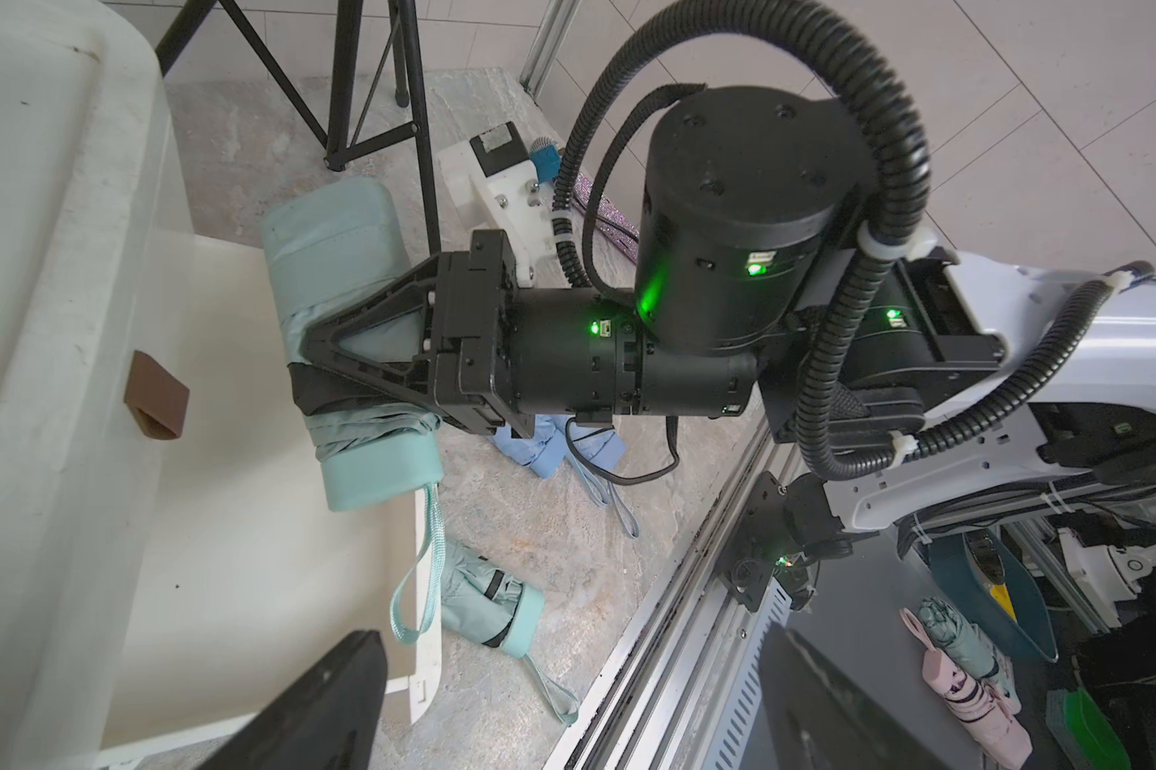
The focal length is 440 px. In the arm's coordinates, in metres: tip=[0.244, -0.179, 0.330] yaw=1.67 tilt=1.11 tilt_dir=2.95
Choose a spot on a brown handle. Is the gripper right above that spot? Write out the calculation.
Brown handle: at (158, 393)
Spot straight below the gripper: (402, 674)
Offset right in the image: about -0.126 m
Offset up in the image: about 0.089 m
Image right, in the arm's axes = (cos(yaw), sin(yaw)) = (cos(1.67), sin(1.67)) = (-0.099, 0.995)
Image up, in the arm's axes = (-sin(yaw), cos(yaw)) = (-0.995, -0.099)
Move = offset right * image right + offset up * image up = -0.126 * (-0.099, 0.995) + 0.089 * (-0.995, -0.099) = (-0.076, -0.134) m
Goal = tip + move = (0.244, -0.179) + (-0.076, -0.134) = (0.168, -0.313) m
Distance to move = sqrt((-0.076)^2 + (-0.134)^2) = 0.154 m
Lined up (within 0.02 m)? 0.154 >= 0.02, so no
